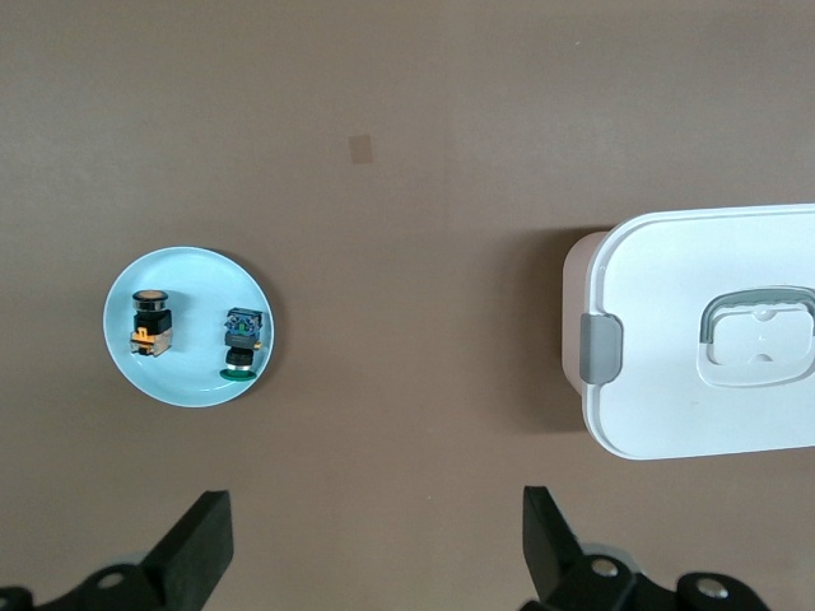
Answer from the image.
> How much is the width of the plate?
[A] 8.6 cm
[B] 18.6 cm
B
